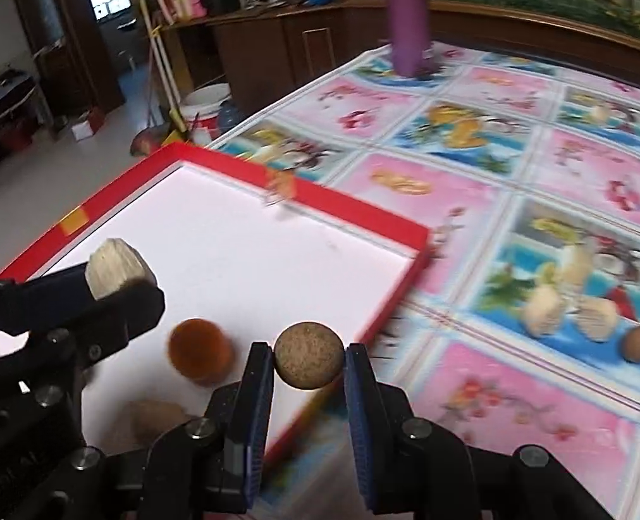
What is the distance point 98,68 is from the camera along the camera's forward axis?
2827 millimetres

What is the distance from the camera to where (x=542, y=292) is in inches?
7.24

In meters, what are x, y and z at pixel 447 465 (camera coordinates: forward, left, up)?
(0.066, -0.025, -0.040)

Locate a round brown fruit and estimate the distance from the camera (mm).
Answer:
(310, 357), 112 mm

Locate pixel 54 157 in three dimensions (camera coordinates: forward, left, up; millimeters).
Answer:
(2545, 2148, 822)

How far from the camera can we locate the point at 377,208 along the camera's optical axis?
0.244 metres

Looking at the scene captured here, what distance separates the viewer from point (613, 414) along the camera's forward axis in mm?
149

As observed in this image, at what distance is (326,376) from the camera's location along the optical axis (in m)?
0.113

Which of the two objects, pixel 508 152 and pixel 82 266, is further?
pixel 508 152

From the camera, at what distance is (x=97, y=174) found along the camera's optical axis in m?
2.116

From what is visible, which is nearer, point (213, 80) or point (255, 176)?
point (255, 176)

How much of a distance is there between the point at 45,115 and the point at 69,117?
0.500 metres

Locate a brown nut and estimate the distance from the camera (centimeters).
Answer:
[634,343], 15.7 centimeters

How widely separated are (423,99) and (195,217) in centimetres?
30.5

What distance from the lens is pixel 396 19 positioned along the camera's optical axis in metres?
0.443

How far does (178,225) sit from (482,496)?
28.4 centimetres

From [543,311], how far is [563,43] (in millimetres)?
1158

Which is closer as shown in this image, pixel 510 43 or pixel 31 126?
pixel 510 43

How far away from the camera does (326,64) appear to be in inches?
55.86
